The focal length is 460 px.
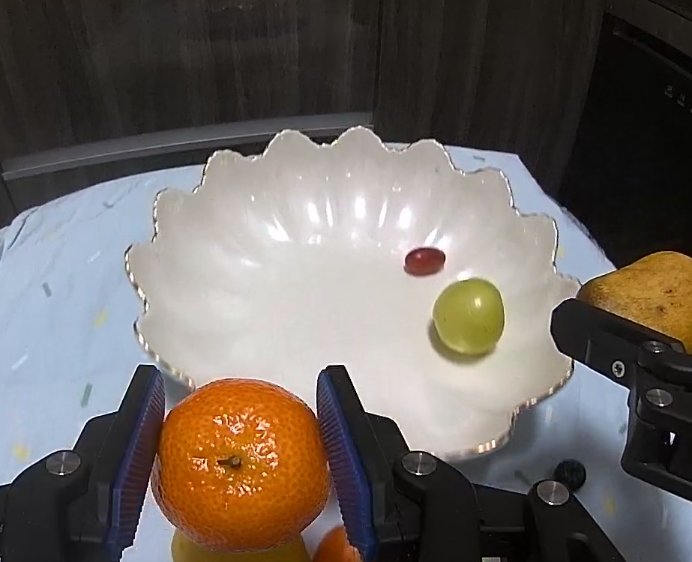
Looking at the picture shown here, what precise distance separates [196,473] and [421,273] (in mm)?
276

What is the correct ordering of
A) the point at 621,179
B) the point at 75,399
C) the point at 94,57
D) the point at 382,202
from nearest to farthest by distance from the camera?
the point at 75,399, the point at 382,202, the point at 94,57, the point at 621,179

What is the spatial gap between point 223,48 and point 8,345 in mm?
462

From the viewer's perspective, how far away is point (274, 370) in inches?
11.05

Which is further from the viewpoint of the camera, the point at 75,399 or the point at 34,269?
the point at 34,269

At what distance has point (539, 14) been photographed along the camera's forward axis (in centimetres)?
61.6

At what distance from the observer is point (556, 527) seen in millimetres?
63

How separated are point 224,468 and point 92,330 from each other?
24.3 cm

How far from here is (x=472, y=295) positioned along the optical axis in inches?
10.97

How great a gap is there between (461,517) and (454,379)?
0.229 metres

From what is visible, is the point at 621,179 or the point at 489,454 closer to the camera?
the point at 489,454

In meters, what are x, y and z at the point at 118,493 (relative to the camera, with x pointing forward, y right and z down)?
(0.064, -0.036, 0.036)

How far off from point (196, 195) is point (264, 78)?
0.346 meters

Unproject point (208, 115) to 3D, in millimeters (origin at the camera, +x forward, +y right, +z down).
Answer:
(601, -189, -236)

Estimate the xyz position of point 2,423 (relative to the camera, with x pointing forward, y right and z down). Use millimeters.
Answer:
(218, -208, 95)

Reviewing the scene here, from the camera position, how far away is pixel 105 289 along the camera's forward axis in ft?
1.026

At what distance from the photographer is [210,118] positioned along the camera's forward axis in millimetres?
606

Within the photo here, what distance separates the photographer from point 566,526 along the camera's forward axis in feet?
0.207

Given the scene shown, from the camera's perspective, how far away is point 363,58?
60.7 cm

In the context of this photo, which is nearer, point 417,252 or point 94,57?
point 417,252

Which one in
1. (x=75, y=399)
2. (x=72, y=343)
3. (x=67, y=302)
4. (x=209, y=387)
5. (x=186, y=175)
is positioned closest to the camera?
(x=209, y=387)

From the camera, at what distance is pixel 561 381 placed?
21.8cm

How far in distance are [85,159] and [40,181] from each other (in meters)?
0.089
